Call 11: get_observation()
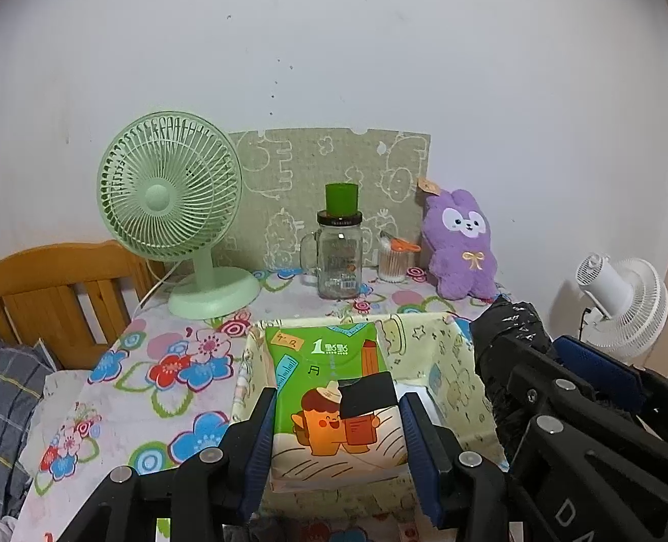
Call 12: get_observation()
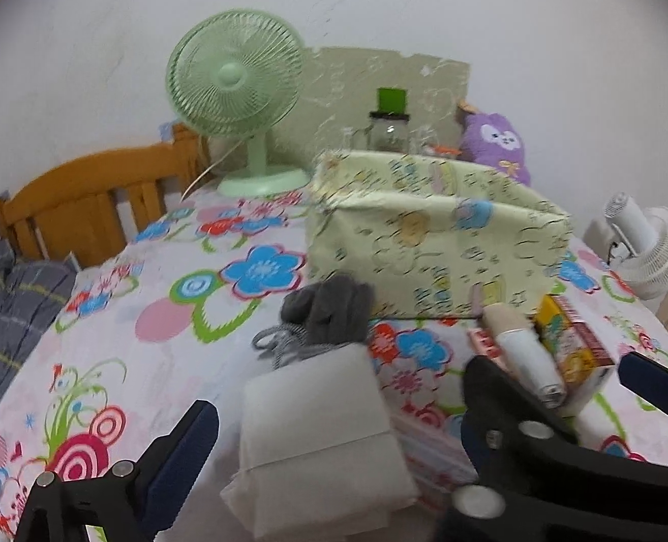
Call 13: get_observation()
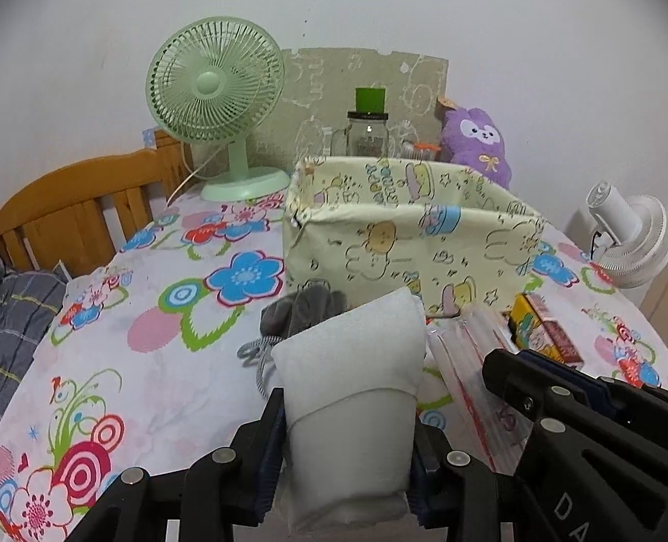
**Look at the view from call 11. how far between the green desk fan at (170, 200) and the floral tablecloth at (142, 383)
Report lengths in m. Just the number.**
0.234

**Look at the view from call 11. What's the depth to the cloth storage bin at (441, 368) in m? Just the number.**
0.285

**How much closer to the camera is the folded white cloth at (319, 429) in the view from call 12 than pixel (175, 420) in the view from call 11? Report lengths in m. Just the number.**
0.159

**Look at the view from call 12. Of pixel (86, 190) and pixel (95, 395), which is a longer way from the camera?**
pixel (86, 190)

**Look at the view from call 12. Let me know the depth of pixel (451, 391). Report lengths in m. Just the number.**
0.172

